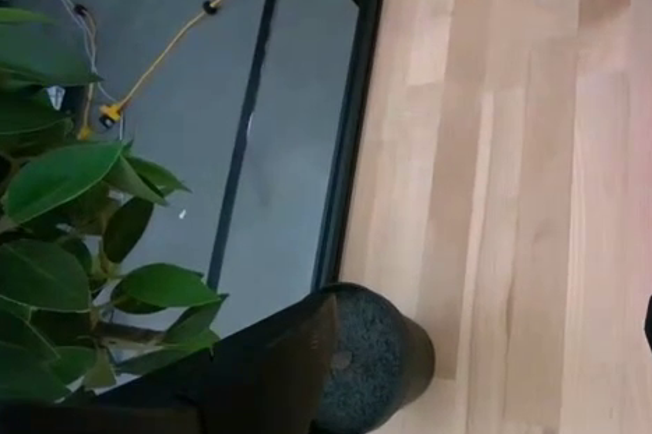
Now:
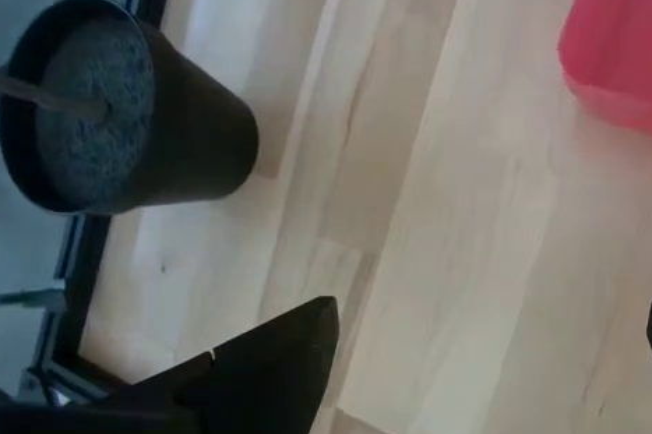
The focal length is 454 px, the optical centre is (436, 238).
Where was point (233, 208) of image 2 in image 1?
[422, 408]
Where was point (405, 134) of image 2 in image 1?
[555, 329]
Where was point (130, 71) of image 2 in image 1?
[365, 326]
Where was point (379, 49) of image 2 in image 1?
[518, 270]
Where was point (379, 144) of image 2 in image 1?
[535, 340]
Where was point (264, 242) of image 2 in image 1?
[455, 433]
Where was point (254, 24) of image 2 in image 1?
[415, 264]
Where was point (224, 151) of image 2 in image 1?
[422, 367]
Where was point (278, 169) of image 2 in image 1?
[455, 371]
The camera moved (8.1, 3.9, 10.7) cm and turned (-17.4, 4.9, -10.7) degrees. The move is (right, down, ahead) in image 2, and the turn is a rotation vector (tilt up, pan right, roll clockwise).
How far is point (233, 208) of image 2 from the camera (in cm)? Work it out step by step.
Match in image 1: (422, 408)
Lens distortion: small
Without the rotation = (422, 408) rotated by (17.4, -4.9, 10.7) degrees = (368, 256)
Shift in x = 368 − 233 = 135 px
Pixels from centre = 368 − 436 = -68 px
Depth = (focal length × move right − pixels from centre × move ahead) / shift = (454 × 8.1 − (-68) × 10.7) / 135 = (3677.4 − (-727.6)) / 135 = 4405 / 135 = 32.6 cm
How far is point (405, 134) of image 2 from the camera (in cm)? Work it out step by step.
Match in image 1: (555, 329)
Lens distortion: small
Without the rotation = (555, 329) rotated by (17.4, -4.9, 10.7) degrees = (507, 206)
Shift in x = 507 − 405 = 102 px
Pixels from centre = 507 − 436 = 71 px
Depth = (focal length × move right − pixels from centre × move ahead) / shift = (454 × 8.1 − 71 × 10.7) / 102 = (3677.4 − 759.7) / 102 = 2917.7 / 102 = 28.6 cm
